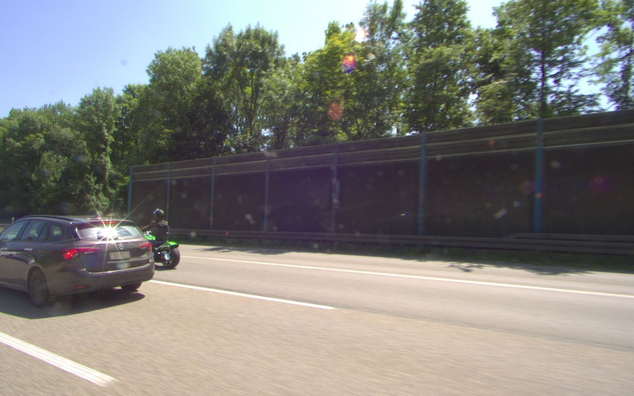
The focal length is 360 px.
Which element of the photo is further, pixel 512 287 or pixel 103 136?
pixel 103 136

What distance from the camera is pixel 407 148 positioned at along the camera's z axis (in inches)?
606

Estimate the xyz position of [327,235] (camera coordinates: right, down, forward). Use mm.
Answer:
(452, 1529, 15374)

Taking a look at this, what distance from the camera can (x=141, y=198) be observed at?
24.2 meters

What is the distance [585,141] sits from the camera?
1242 cm

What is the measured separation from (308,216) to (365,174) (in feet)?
11.4

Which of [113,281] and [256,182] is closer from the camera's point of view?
[113,281]

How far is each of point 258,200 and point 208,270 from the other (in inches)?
378

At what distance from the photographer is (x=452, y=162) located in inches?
565

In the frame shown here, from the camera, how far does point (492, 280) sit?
8732 mm

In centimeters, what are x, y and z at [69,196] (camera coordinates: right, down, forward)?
(-2964, -21, 4219)

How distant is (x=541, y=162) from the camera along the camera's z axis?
1298cm

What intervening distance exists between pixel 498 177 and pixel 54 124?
188 ft

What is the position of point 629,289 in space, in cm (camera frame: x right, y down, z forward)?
(656, 186, 776)

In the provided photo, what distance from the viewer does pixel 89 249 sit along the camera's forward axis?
543 cm

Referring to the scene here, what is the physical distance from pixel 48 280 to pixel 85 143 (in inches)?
1971

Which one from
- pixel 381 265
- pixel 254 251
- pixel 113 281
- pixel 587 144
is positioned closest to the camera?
pixel 113 281

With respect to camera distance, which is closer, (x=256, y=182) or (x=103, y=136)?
(x=256, y=182)

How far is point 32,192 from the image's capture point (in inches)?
1747

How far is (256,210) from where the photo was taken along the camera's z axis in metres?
19.1

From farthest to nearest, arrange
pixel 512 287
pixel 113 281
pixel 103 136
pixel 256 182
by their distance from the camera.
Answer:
1. pixel 103 136
2. pixel 256 182
3. pixel 512 287
4. pixel 113 281

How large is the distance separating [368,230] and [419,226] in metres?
2.24

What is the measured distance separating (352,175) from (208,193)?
9212 millimetres
